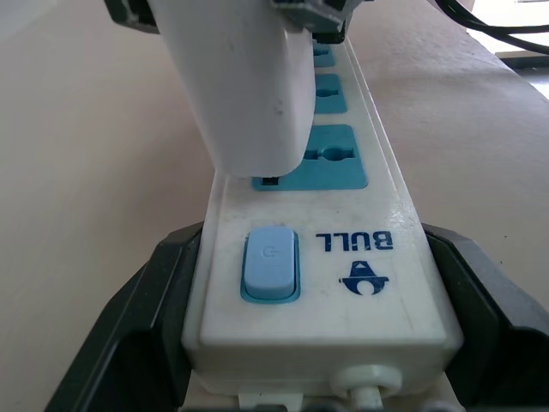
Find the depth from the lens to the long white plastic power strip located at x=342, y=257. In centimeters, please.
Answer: 8 centimeters
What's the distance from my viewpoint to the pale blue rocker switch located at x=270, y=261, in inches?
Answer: 3 inches
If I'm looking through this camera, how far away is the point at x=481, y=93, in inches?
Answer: 8 inches
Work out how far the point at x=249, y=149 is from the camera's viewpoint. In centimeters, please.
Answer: 8 centimeters
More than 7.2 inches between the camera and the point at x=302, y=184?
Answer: no
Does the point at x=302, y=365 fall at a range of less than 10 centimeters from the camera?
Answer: yes
